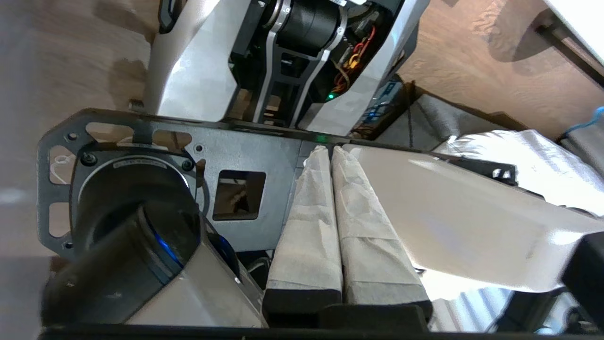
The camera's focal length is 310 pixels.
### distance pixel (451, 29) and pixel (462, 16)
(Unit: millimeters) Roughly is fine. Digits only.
51

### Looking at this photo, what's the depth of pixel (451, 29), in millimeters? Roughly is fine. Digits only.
1093

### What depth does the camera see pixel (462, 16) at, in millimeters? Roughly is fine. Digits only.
1060

